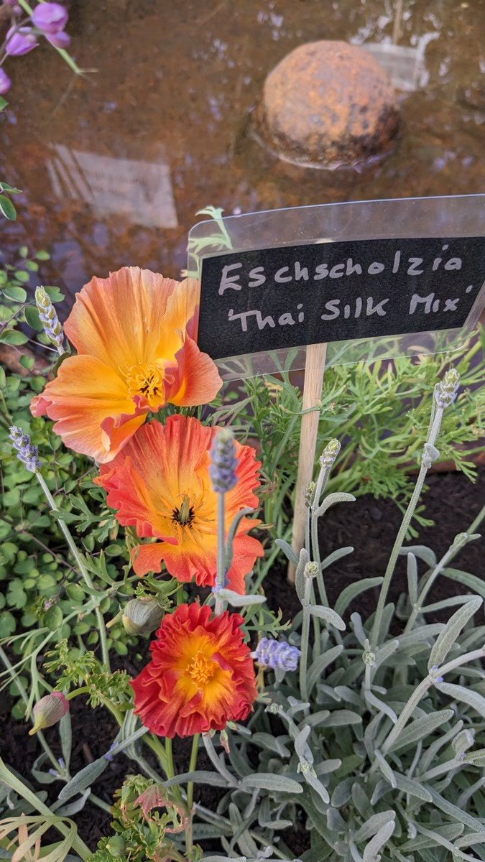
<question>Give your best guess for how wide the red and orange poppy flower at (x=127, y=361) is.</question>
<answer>77 millimetres.</answer>
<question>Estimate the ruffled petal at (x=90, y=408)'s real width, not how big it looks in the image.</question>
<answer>36 millimetres.</answer>
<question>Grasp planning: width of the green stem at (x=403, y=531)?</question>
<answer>3 millimetres.</answer>
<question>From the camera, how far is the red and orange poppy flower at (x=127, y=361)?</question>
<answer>360 millimetres.</answer>
